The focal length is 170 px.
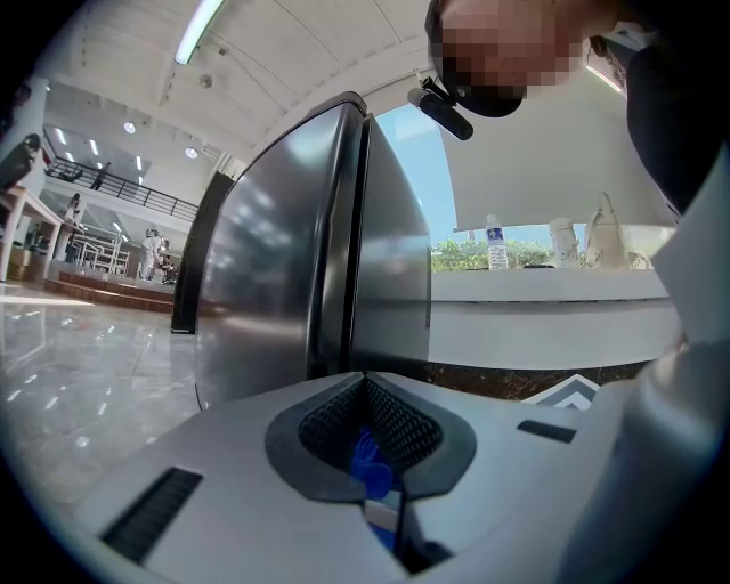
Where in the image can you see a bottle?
(496, 245)

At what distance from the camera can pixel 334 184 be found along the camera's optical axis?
119 mm

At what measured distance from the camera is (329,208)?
0.118 metres

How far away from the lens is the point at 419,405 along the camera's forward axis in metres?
0.069

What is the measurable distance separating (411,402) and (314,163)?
18.3 centimetres

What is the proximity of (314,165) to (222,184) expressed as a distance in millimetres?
1356

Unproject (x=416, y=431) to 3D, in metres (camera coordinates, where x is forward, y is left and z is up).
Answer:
(0.067, -0.026, -0.069)

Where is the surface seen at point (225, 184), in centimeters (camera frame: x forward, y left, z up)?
(89.3, 96.9, 73.7)

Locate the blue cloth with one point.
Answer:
(367, 457)

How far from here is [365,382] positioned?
95 mm

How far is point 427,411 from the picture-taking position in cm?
6.6

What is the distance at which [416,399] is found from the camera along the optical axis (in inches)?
2.80

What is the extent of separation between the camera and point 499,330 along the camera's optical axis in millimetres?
511

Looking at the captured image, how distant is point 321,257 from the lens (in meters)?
0.115
